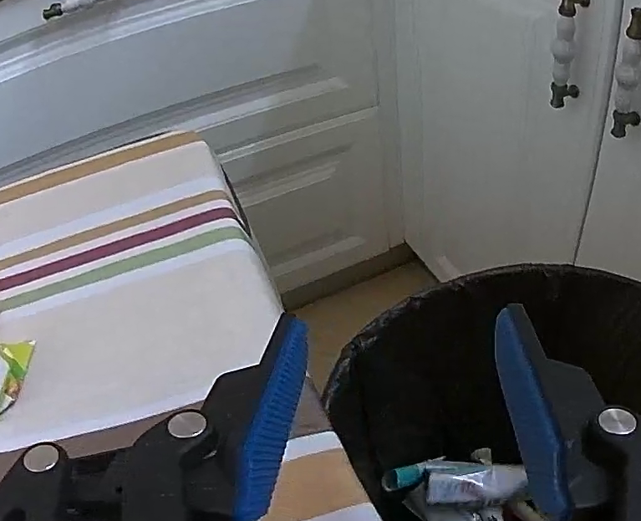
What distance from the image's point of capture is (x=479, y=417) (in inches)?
14.29

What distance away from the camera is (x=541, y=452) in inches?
3.03

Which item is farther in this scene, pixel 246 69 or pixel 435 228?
pixel 435 228

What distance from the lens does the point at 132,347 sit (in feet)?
0.727

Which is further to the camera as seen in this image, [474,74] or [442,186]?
[442,186]

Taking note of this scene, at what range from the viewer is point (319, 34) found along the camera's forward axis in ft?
2.200

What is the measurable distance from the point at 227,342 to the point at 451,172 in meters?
0.570

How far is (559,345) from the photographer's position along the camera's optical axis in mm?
328

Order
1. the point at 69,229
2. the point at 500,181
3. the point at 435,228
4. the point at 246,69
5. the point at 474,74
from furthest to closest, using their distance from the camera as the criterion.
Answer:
the point at 435,228, the point at 246,69, the point at 500,181, the point at 474,74, the point at 69,229

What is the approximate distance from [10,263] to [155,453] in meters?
0.267

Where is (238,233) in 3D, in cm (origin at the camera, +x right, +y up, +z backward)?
(-4.4, 1.4, -27.2)

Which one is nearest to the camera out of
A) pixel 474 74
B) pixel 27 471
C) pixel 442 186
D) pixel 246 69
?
pixel 27 471

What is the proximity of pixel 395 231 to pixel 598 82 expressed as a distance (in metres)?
0.601

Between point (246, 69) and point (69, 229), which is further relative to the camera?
point (246, 69)

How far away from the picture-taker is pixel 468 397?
352 mm

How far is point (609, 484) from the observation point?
0.064m

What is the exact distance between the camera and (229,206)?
294mm

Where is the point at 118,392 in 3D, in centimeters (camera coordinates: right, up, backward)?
(-8.7, -5.8, -20.3)

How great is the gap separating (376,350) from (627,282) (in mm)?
168

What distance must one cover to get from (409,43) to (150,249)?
554 millimetres

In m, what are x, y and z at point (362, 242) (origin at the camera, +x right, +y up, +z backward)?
(0.078, 0.033, -0.959)

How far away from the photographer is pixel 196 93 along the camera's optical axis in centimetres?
65.8

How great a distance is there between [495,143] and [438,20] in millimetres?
178
